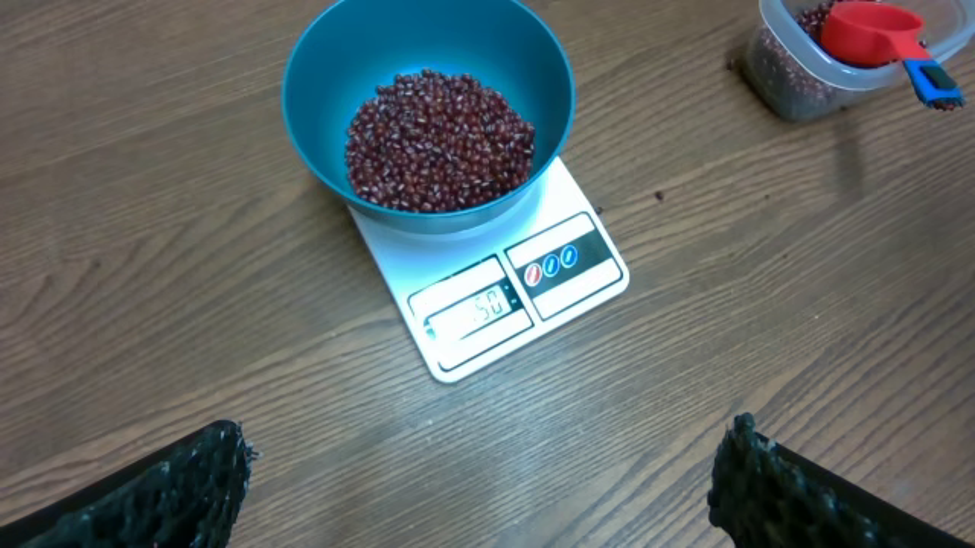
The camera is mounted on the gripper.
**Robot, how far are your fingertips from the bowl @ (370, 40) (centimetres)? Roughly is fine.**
31 cm

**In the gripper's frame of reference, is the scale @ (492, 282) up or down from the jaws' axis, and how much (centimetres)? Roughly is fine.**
8 cm down

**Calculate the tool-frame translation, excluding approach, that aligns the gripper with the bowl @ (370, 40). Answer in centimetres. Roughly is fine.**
8 cm left / 7 cm up

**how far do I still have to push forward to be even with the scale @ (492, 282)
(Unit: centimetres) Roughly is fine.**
23 cm

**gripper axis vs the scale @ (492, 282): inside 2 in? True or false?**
false

